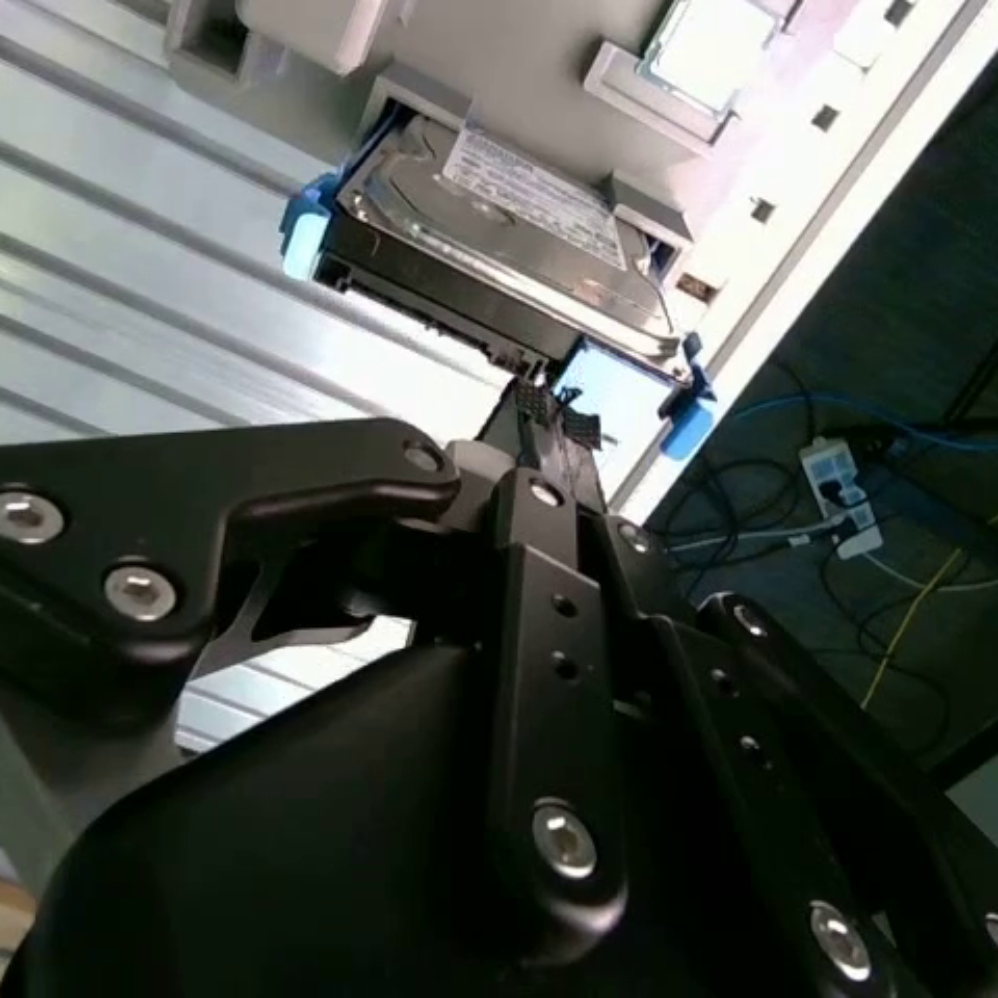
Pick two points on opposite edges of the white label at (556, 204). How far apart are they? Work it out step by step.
True size ≈ 6.1 cm
Edges: (454, 150), (619, 238)
Apparent size = √((619 − 454)² + (238 − 150)²) = 187 px
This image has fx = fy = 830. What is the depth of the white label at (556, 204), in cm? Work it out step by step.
Distance from the camera = focal length × true size ÷ apparent size = 830 × 6.1 ÷ 187 = 27.1 cm
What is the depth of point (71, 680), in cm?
6.8
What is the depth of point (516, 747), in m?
0.071
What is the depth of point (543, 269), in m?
0.212
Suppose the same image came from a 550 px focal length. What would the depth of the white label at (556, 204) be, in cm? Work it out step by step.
Distance from the camera = focal length × true size ÷ apparent size = 550 × 6.1 ÷ 187 = 17.9 cm
